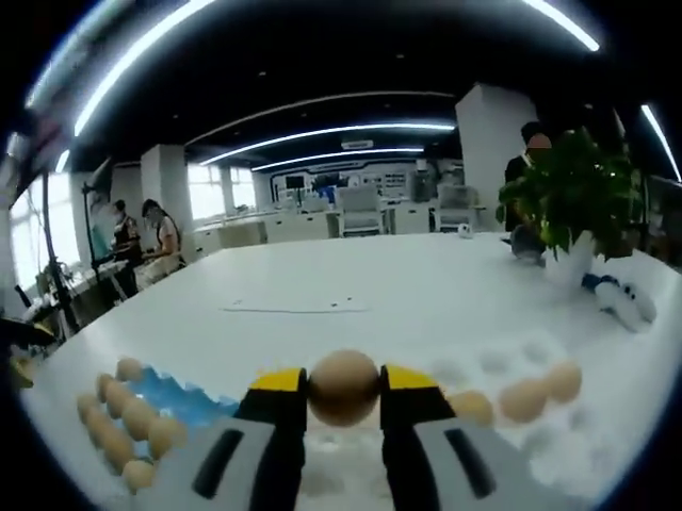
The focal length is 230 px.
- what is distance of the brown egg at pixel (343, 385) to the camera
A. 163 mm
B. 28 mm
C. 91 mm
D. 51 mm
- C
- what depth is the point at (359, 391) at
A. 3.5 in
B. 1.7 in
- A
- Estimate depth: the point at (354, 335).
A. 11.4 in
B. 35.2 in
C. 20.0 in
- A
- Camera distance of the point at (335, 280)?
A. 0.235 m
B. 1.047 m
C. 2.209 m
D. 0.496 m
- D
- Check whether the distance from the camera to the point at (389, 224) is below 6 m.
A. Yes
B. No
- A
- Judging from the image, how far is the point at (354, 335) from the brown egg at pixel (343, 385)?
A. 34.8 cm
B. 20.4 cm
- B
